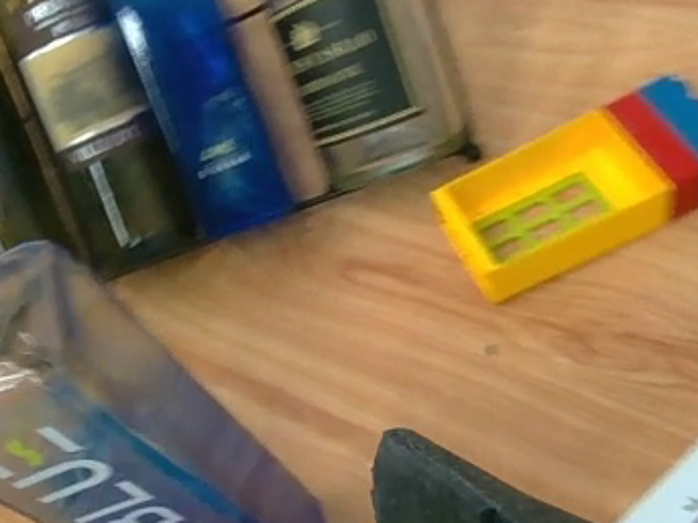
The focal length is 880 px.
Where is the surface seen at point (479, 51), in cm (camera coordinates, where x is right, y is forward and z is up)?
(7.9, 60.6, 13.3)

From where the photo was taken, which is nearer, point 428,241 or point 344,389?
point 344,389

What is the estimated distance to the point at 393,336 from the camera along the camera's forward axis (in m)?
0.51

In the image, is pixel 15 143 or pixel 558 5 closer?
pixel 15 143

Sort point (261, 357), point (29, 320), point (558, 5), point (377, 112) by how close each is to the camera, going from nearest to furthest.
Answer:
point (29, 320) → point (377, 112) → point (261, 357) → point (558, 5)

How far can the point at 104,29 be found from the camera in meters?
0.52

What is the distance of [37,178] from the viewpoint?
549 mm

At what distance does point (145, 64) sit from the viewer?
20.18 inches

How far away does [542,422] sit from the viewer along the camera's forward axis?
1.530 feet

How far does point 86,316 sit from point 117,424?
0.111 feet

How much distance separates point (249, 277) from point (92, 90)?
153 mm

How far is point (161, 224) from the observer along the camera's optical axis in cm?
53.9

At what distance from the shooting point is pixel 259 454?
0.38 meters

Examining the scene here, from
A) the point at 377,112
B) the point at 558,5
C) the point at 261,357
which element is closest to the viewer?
the point at 377,112

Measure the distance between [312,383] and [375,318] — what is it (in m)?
0.05

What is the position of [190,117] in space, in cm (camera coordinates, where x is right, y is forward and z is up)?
(-9.5, 51.9, 8.6)

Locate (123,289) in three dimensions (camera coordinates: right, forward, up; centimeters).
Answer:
(-15.5, 58.9, -1.9)

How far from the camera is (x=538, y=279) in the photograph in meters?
0.50

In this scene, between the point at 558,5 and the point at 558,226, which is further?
the point at 558,5

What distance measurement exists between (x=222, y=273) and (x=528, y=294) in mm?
188

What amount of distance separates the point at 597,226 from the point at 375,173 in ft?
0.39

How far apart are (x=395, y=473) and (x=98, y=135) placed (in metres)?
0.42

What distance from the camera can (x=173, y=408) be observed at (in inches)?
11.58
